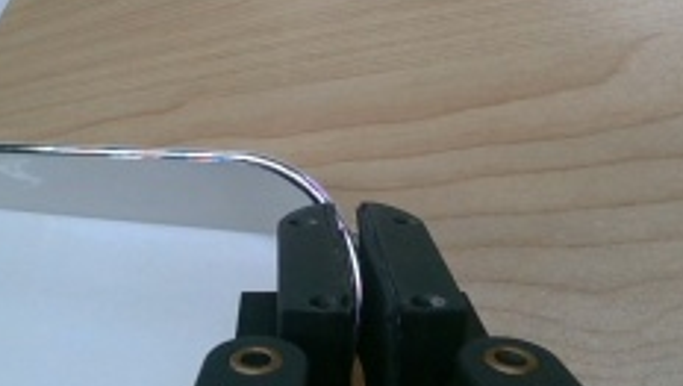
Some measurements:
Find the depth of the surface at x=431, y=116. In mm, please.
Approx. 167 mm
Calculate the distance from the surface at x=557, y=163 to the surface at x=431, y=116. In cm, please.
Approx. 3.5 cm
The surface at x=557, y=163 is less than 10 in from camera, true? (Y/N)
Y
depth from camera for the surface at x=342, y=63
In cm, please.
Approx. 19.1 cm
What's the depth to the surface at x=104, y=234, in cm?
Approx. 15.0 cm
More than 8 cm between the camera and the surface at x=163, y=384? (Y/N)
Y
